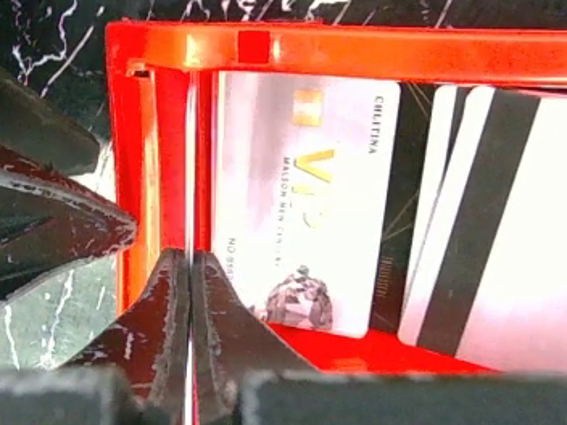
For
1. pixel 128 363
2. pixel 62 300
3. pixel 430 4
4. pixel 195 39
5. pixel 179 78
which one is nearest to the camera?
pixel 128 363

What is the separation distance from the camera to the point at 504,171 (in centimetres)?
19.1

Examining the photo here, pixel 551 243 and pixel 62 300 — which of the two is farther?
pixel 62 300

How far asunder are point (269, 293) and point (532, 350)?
83 millimetres

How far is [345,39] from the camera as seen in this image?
134 mm

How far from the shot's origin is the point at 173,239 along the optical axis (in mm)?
191

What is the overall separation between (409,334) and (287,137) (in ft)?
0.247

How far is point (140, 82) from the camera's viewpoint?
175 mm

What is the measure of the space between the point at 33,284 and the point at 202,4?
10.7 centimetres

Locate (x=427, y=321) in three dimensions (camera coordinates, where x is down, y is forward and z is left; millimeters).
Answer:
(34, 210, -45)

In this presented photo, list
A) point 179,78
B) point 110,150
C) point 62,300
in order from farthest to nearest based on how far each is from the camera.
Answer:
point 62,300 > point 110,150 > point 179,78

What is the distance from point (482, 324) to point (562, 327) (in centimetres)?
2.2

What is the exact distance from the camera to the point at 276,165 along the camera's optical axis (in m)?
0.205

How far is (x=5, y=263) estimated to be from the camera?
166 mm

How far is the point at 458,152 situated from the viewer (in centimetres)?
19.2

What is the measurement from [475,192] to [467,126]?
2.0 centimetres

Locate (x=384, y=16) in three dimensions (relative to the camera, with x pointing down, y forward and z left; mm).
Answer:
(-62, 201, -31)

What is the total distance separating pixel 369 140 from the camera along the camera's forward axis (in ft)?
0.647

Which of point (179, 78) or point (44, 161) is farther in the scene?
point (44, 161)

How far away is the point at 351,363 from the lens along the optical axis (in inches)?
8.30

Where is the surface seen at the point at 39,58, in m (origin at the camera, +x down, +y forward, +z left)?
(-0.057, 0.223, 0.090)

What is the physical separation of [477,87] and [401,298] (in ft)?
0.235

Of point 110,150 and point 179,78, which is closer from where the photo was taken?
point 179,78
